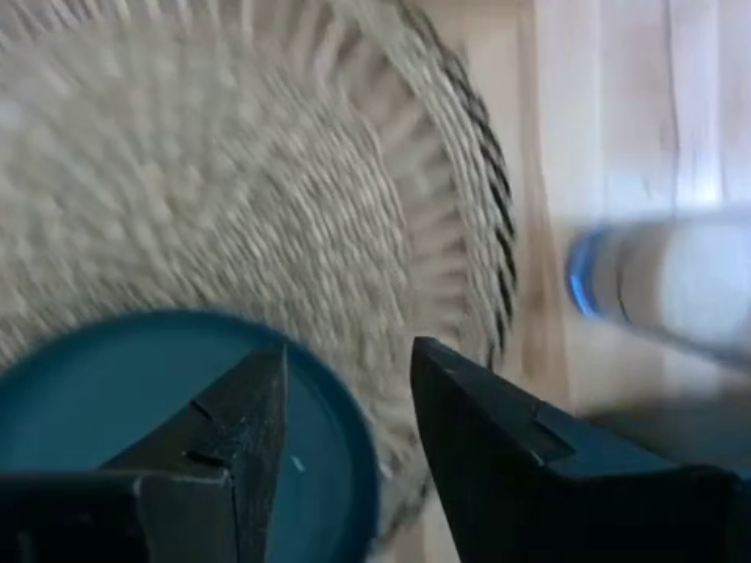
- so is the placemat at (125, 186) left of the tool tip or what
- Yes
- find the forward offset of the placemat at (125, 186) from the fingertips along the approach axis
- 13.8 centimetres
